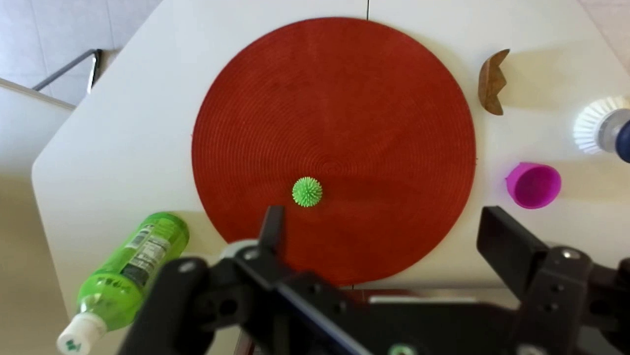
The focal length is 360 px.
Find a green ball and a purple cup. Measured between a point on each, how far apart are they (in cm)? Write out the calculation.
Green ball: pixel (308, 191), depth ~ 45.4 cm
Purple cup: pixel (534, 186), depth ~ 46.5 cm
Difference across the image ~ 29.0 cm
Depth difference = 46.5 - 45.4 = 1.1 cm
Straight-line distance = sqrt(difference across the image**2 + depth difference**2) = sqrt(29.0**2 + 1.1**2) = 29.0 cm
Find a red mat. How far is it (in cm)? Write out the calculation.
Location: (344, 98)
Opposite edges: (206, 93), (467, 197)
Size in pixels = sqrt((467 - 206)**2 + (197 - 93)**2) = 281 px
Real size ~ 36.9 cm
Distance from the camera = focal length * real size / size in pixels = 360 * 36.9 / 281 = 47.3 cm
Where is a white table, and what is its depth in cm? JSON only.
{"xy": [112, 163], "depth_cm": 49.1}
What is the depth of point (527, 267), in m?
0.126
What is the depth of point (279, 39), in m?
0.431
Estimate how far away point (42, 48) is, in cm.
115.0
